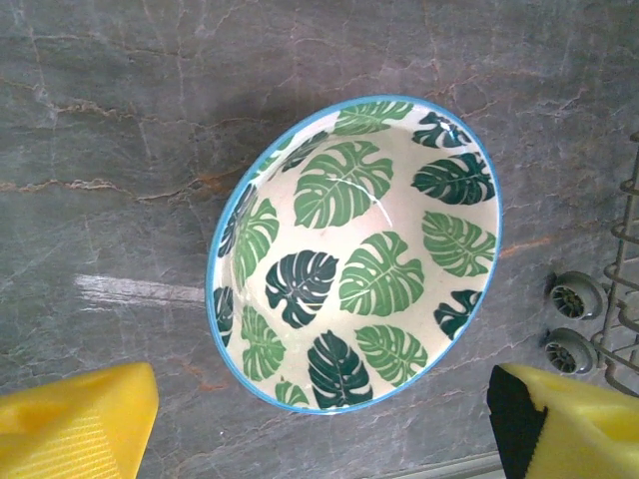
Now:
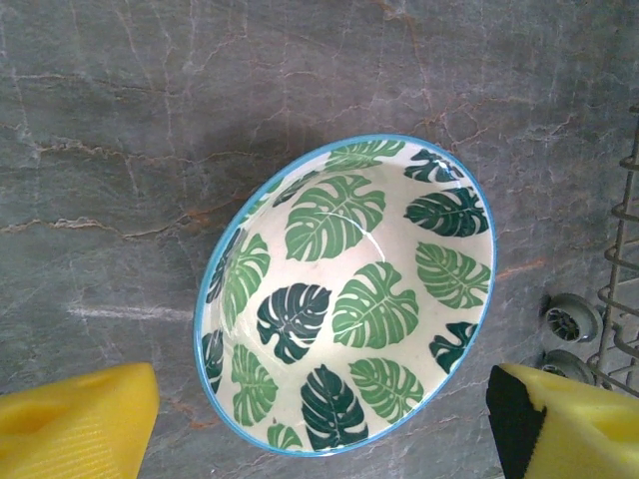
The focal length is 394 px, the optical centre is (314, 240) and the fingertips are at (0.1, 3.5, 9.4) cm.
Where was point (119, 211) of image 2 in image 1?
[132, 173]
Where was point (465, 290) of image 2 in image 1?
[471, 258]
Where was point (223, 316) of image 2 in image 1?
[233, 275]
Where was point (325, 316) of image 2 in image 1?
[332, 284]
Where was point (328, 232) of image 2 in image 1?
[336, 199]
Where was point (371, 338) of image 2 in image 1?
[377, 306]
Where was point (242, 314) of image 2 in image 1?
[251, 278]
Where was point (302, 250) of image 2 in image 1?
[310, 217]
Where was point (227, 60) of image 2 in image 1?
[238, 25]
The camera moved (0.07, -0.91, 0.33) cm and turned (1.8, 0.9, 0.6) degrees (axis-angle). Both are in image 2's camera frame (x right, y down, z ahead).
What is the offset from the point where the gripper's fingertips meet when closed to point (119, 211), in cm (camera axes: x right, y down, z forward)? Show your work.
Same point in image 1: (132, 173)
Lens distortion: small
Corrected for the turn = (132, 173) rotated by (-1.8, -0.9, -0.6) degrees = (125, 187)
Shift in y = 187 − 211 = -24 px
Pixels from centre = 187 − 240 = -53 px
Depth = (focal length × move down − pixels from centre × move ahead) / shift = (394 × (-0.91) − (-53) × 0.33) / (-24) = (-358.54 − (-17.49)) / (-24) = -341.05 / (-24) = 14.2 cm
Right of the camera = (x − centre x) × depth / focal length = (119 − 314) × 14.2 / 394 = -7.0 cm
Down from the camera = (y − centre y) × depth / focal length = (211 − 240) × 14.2 / 394 = -1.0 cm
Offset = (right, down, depth) − fingertips = (-7.0, -1.0, 14.2) − (0.1, 3.5, 9.4) = (-7.1, -4.5, 4.8) cm
If I closed now, would that point be between the fingertips? no
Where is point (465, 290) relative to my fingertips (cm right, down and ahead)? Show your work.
Same point in image 1: (471, 258)
Lens distortion: small
Corrected for the turn = (471, 258) rotated by (-1.8, -0.9, -0.6) degrees = (464, 269)
Shift in y = 269 − 290 = -21 px
Pixels from centre = 269 − 240 = 29 px
Depth = (focal length × move down − pixels from centre × move ahead) / shift = (394 × (-0.91) − 29 × 0.33) / (-21) = (-358.54 − 9.57) / (-21) = -368.11 / (-21) = 17.5 cm
Right of the camera = (x − centre x) × depth / focal length = (465 − 314) × 17.5 / 394 = 6.7 cm
Down from the camera = (y − centre y) × depth / focal length = (290 − 240) × 17.5 / 394 = 2.2 cm
Offset = (right, down, depth) − fingertips = (6.7, 2.2, 17.5) − (0.1, 3.5, 9.4) = (6.6, -1.3, 8.1) cm
If I closed now, would that point be between the fingertips? no
